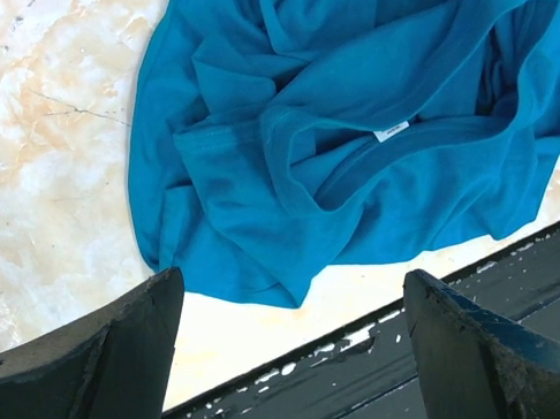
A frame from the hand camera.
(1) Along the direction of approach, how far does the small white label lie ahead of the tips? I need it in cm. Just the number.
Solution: 15.0
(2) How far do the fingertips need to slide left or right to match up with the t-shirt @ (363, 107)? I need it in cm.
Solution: 4.4 to the right
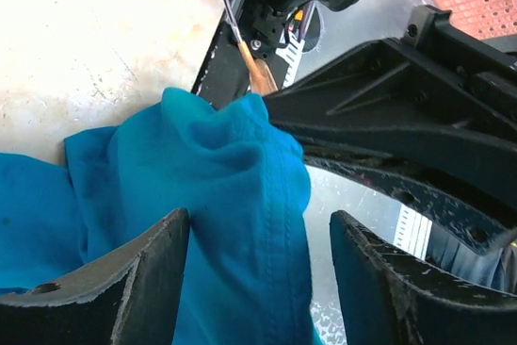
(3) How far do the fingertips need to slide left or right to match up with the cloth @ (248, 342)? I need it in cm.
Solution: 0.4 to the left
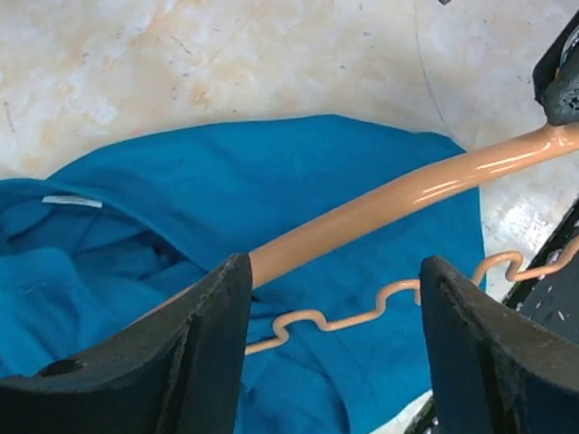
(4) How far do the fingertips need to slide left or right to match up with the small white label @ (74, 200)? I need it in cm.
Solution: 13.1 to the left
